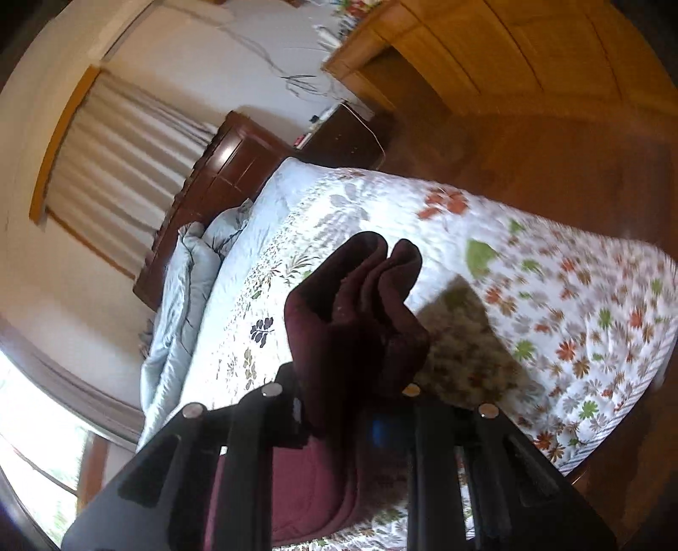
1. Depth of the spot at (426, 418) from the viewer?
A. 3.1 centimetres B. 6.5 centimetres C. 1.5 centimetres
B. 6.5 centimetres
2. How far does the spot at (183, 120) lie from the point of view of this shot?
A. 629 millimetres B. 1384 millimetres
B. 1384 millimetres
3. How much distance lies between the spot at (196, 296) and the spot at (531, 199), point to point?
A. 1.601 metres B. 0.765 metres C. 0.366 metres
A. 1.601 metres
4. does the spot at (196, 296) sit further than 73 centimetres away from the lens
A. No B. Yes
B. Yes
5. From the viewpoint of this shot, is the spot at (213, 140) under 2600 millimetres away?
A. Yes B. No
A. Yes
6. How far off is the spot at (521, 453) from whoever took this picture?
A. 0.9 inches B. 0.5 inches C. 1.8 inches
C. 1.8 inches
